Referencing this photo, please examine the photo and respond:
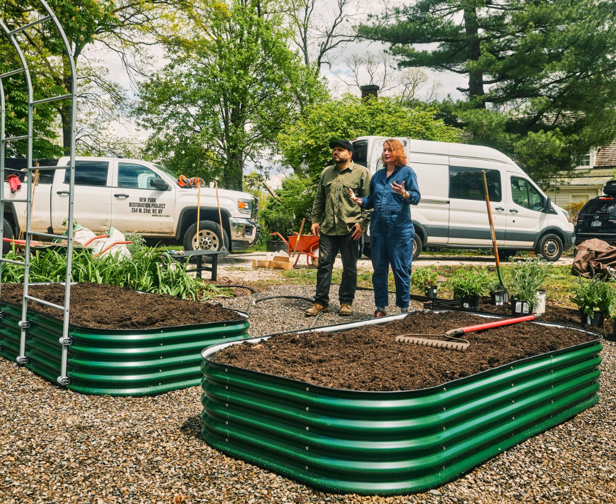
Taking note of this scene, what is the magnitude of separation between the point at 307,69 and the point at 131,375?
2648 cm

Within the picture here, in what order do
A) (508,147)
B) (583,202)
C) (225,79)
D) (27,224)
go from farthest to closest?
(583,202), (225,79), (508,147), (27,224)

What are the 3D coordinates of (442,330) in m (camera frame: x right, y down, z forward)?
(0.92, 0.54, 3.88)

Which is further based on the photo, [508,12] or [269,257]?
[508,12]

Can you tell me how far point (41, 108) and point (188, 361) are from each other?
13159mm

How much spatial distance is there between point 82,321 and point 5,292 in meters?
1.51

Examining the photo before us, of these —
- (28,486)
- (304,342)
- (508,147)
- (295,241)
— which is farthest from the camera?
(508,147)

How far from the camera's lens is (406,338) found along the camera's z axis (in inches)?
139

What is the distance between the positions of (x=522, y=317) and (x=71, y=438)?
311 cm

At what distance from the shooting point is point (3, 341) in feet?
14.9

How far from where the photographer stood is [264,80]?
2697 centimetres

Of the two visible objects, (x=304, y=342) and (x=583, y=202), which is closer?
(x=304, y=342)

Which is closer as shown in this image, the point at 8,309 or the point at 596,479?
the point at 596,479

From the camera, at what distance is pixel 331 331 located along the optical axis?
12.5ft

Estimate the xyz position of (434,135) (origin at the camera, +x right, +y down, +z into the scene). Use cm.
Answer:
(365, -336, 1638)

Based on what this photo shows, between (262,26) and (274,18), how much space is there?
285 cm

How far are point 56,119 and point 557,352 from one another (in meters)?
26.9

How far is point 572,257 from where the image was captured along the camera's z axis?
53.2 feet

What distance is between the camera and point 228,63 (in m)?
26.0

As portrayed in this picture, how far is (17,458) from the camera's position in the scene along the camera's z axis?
2619mm

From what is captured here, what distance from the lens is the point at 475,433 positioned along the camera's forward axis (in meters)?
2.63

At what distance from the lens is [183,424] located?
310cm

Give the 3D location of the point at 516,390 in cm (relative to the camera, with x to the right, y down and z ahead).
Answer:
(107, 71, 292)
